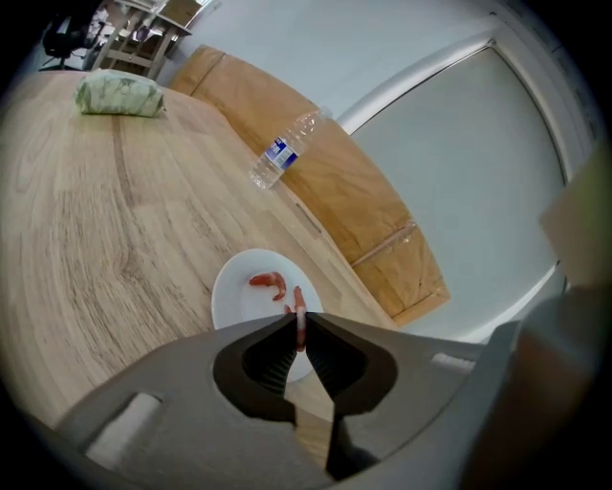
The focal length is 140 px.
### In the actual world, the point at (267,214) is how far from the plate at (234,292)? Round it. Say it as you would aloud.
Seven inches.

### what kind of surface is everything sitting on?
It's a light wood-grain tabletop.

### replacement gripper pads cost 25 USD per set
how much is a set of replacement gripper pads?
25 USD

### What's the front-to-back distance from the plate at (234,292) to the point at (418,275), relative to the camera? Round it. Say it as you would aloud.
Fourteen inches.

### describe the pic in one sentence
A gripper with black fingers reaches over a white plate with reddish shrimp-like pieces on a wooden table, with a clear bottle and a green package further back.

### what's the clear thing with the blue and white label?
a plastic water bottle

